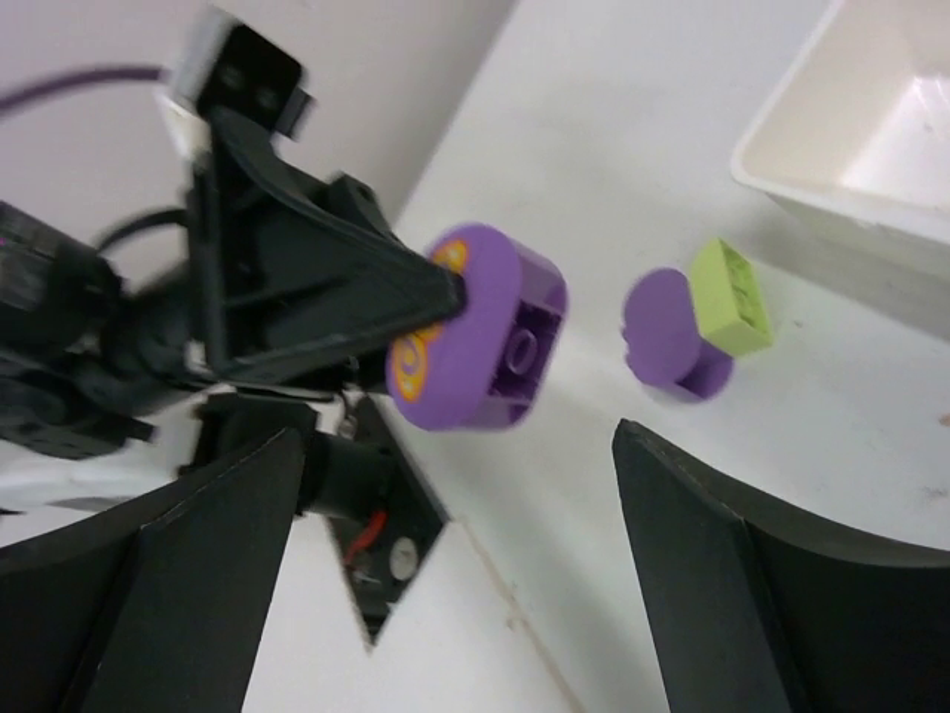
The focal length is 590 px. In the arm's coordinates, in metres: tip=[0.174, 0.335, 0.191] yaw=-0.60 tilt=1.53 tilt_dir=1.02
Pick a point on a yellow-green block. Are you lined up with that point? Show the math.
Yellow-green block: pixel (732, 294)
Where the gripper would land, going straight down: (777, 561)
Gap right in the image ≈ 0.030 m (measured parallel to the ground, though from here the point appears left of the landing spot)
Gap up in the image ≈ 0.102 m
Image right, in the arm's axes = (cos(yaw), sin(yaw)) = (cos(-0.60), sin(-0.60)) = (0.825, -0.565)
Image up, in the arm's axes = (-sin(yaw), cos(yaw)) = (0.565, 0.825)
Move = gap right × image right + gap up × image up = 0.030 × (0.825, -0.565) + 0.102 × (0.565, 0.825) = (0.082, 0.067) m
Goal = tip + move = (0.174, 0.335) + (0.082, 0.067) = (0.256, 0.402) m
Length of the move = √(0.082² + 0.067²) = 0.106 m
Lined up (within 0.02 m)? 0.106 ≥ 0.02, so no
